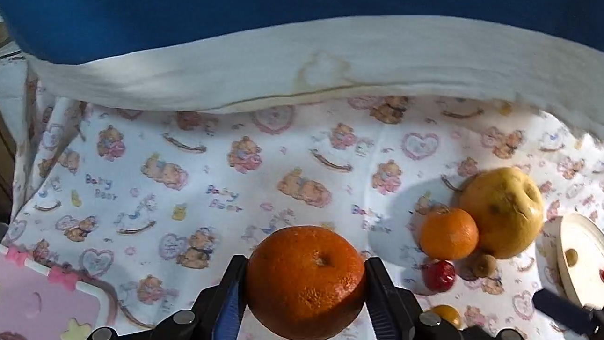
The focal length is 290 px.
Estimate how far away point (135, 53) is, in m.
0.113
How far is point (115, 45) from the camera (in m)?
0.107
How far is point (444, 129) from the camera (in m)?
0.225
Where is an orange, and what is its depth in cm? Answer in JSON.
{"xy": [306, 284], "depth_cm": 9.6}
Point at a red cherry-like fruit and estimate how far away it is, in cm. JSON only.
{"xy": [439, 274], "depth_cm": 20.1}
